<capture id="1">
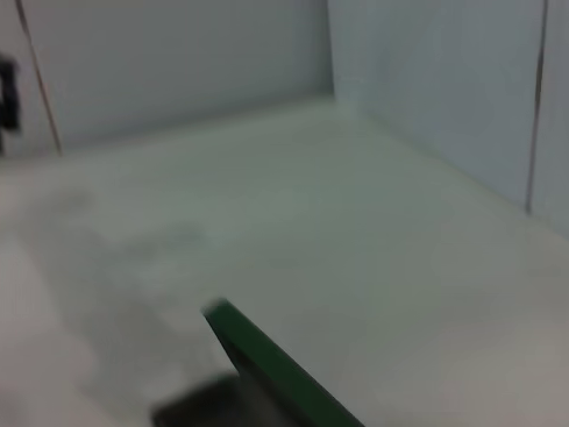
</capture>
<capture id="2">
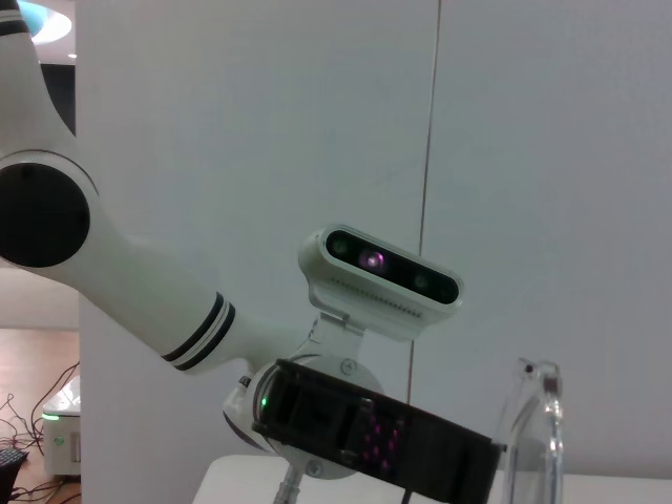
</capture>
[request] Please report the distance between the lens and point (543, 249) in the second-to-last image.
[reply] approximately 628 millimeters
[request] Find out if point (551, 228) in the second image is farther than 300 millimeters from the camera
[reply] yes
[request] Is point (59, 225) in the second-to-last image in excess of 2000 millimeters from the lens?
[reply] no
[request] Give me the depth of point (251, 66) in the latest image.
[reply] approximately 688 millimeters
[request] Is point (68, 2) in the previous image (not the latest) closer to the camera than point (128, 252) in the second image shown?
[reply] no
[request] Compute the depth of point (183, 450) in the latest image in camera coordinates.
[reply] approximately 775 millimeters
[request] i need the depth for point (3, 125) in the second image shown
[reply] approximately 349 millimeters
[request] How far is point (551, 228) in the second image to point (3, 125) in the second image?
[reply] approximately 549 millimeters
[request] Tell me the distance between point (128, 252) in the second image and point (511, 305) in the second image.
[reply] approximately 488 millimeters
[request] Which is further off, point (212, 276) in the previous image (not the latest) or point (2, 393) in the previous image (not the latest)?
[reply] point (212, 276) in the previous image (not the latest)
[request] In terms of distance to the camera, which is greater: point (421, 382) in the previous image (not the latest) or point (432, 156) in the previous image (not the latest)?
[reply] point (432, 156) in the previous image (not the latest)
